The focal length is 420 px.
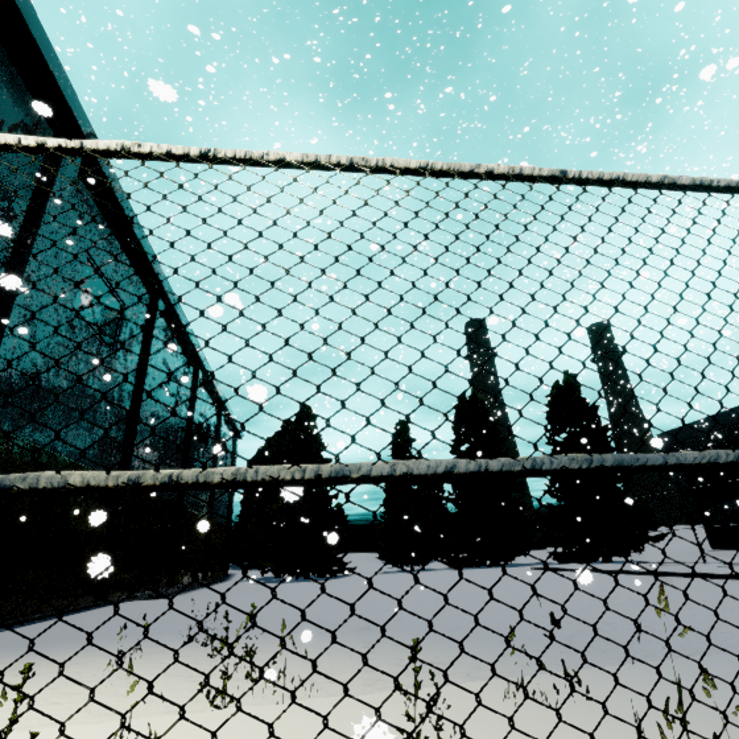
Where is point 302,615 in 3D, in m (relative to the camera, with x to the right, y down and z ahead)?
(-0.21, 0.78, 1.34)

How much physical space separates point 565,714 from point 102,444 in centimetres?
1992

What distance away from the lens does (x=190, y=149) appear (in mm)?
2069

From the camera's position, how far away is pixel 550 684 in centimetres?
357

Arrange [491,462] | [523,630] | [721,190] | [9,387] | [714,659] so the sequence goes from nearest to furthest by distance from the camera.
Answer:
[491,462] → [721,190] → [714,659] → [523,630] → [9,387]

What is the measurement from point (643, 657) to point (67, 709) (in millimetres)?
6155

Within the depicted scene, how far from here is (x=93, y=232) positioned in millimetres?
17216

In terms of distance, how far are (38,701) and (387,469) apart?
5.73 m

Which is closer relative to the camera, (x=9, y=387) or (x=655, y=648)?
(x=655, y=648)

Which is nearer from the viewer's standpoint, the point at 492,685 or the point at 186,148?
the point at 186,148

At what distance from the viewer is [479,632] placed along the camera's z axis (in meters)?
6.83

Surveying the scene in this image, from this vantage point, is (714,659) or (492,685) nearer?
(492,685)

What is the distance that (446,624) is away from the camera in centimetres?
778

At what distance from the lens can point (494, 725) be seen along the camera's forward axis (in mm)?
2845

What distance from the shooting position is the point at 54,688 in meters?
5.07

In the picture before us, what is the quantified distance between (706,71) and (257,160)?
570 cm

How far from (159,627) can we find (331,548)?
2927 cm

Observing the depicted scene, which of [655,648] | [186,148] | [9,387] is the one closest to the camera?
[186,148]

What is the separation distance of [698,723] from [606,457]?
94.3 inches

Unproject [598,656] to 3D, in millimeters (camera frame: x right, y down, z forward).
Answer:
(2697, 3379, 4994)

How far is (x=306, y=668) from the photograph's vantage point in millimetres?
5270

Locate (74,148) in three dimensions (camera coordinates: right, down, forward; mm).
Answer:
(-1407, -1056, 2009)

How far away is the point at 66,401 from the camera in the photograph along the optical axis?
1542cm
